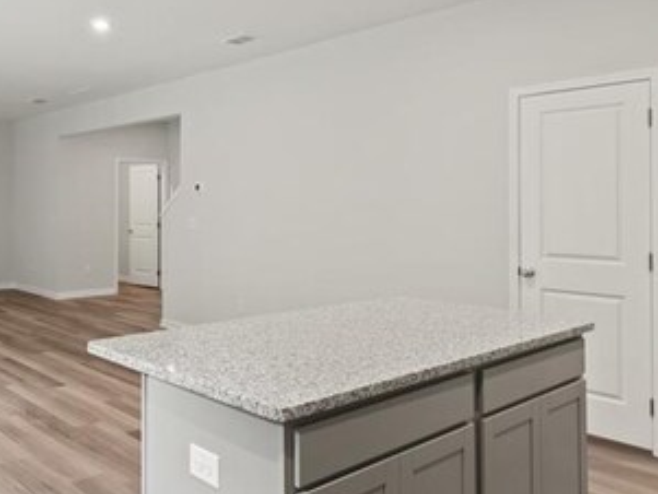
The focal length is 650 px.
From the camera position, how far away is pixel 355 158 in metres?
5.01

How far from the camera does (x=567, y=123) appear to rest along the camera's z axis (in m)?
3.82

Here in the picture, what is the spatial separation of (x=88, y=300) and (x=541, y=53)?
7.24 meters

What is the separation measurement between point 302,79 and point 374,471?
4275mm

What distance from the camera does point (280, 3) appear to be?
4.27 meters

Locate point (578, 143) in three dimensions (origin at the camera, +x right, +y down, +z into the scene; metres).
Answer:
(1.42, -0.61, 3.79)

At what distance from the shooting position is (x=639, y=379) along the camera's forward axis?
3655mm

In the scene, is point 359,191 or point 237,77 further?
point 237,77

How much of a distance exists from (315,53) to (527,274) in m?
2.54

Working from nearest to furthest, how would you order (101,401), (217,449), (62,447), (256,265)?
(217,449), (62,447), (101,401), (256,265)

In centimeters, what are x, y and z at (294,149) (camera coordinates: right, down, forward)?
(-31, -84, 550)

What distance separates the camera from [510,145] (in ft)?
13.2

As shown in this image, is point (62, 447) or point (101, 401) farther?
point (101, 401)

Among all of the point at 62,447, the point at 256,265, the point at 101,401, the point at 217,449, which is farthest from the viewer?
the point at 256,265

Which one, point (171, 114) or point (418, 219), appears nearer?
point (418, 219)

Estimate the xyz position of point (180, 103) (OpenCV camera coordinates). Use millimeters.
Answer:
(-1583, -1524, 6749)

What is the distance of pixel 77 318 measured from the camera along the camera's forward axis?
7706 mm

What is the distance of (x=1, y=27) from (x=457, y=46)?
11.2 ft

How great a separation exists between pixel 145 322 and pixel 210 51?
3.36 metres

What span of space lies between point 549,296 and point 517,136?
3.21 feet

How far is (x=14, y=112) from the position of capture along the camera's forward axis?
9.24m

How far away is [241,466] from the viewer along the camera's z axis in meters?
1.55

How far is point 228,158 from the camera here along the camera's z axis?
615 cm
